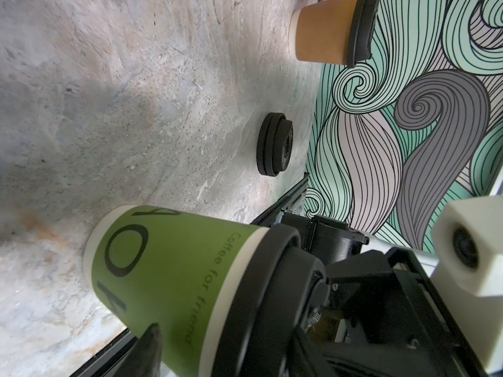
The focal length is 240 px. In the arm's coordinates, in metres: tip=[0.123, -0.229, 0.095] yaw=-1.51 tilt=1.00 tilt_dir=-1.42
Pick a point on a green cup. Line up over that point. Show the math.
Green cup: pixel (166, 261)
Spot straight below the gripper: (181, 315)
Gap right in the image: about 0.009 m, ignoring height (the point only appears left of the landing spot because of the viewpoint)
Gap up in the image: about 0.014 m
Image right, in the arm's axes = (cos(yaw), sin(yaw)) = (cos(-1.51), sin(-1.51)) = (0.061, -0.998)
Image up, in the arm's axes = (-sin(yaw), cos(yaw)) = (0.998, 0.061)
Move = gap right * image right + gap up * image up = 0.009 * (0.061, -0.998) + 0.014 * (0.998, 0.061) = (0.015, -0.008) m
Target = tip + move = (0.123, -0.229) + (0.015, -0.008) = (0.138, -0.237) m
Length of the move = sqrt(0.015^2 + (-0.008)^2) = 0.017 m
Already lined up (within 0.02 m)? 0.017 < 0.02, so yes
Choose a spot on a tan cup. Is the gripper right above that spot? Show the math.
Tan cup: pixel (331, 26)
Spot straight below the gripper: (181, 315)
Gap right in the image: about 0.345 m
Gap up in the image: about 0.162 m
Image right, in the arm's axes = (cos(yaw), sin(yaw)) = (cos(-1.51), sin(-1.51)) = (0.061, -0.998)
Image up, in the arm's axes = (-sin(yaw), cos(yaw)) = (0.998, 0.061)
Move = gap right * image right + gap up * image up = 0.345 * (0.061, -0.998) + 0.162 * (0.998, 0.061) = (0.183, -0.334) m
Target = tip + move = (0.123, -0.229) + (0.183, -0.334) = (0.306, -0.563) m
Length of the move = sqrt(0.183^2 + (-0.334)^2) = 0.381 m
Lined up (within 0.02 m)? 0.381 >= 0.02, so no
